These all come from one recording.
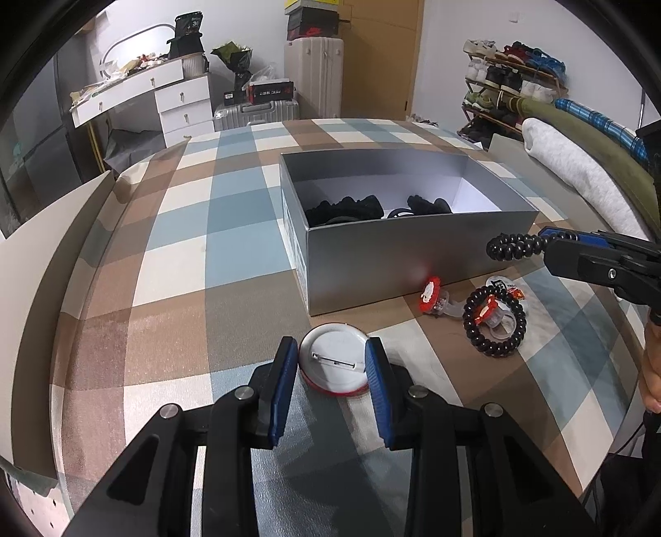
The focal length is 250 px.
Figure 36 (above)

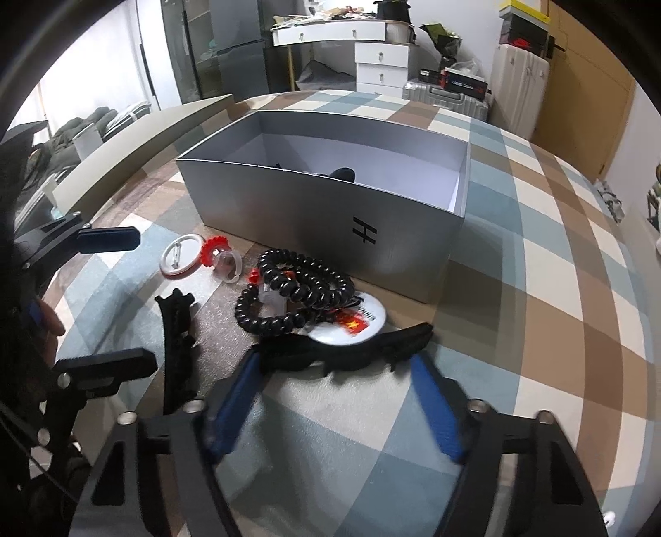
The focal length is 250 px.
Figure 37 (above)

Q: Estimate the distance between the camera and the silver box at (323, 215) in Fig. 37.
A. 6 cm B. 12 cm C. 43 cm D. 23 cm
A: B
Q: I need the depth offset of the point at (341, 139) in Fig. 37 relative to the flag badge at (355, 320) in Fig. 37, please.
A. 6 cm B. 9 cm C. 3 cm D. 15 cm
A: A
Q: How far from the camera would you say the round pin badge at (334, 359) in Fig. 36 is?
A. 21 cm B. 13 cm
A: B
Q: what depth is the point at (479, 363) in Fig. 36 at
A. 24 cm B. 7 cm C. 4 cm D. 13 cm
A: D
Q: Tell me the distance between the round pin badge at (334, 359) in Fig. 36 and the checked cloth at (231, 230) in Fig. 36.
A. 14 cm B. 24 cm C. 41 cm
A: A
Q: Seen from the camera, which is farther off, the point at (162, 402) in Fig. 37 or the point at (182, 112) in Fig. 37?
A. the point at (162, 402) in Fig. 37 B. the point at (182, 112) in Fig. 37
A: B
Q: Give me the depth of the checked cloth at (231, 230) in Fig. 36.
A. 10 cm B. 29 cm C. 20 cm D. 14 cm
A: C
